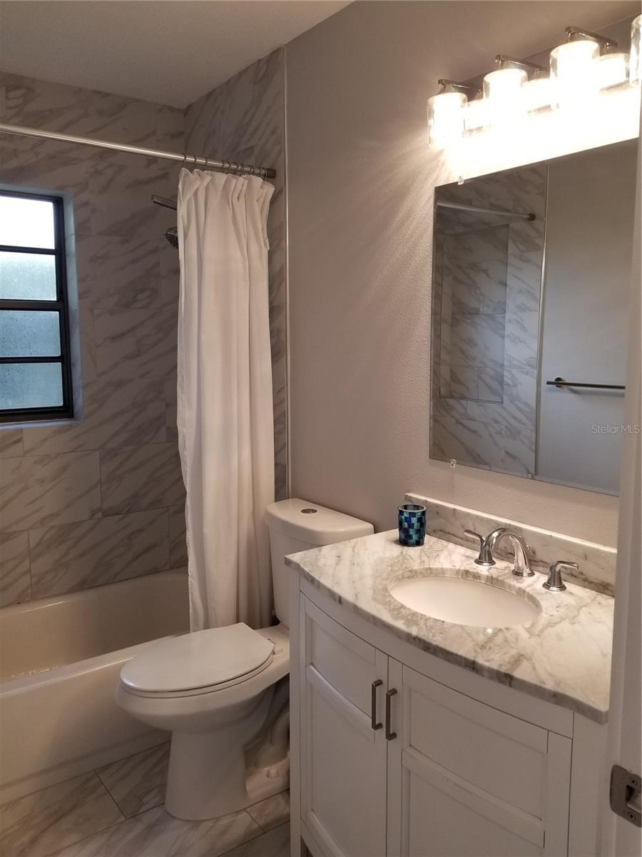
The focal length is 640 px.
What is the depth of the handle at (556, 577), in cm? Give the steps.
Edge pixels: (566, 560), (554, 591)
Physical size: about 7.4 cm
Size in the image = sqrt((566 - 554)^2 + (591 - 560)^2) = 33 px
Distance from the camera = focal length * physical size / size in the image = 640 * 7.4 / 33 = 143.5 cm
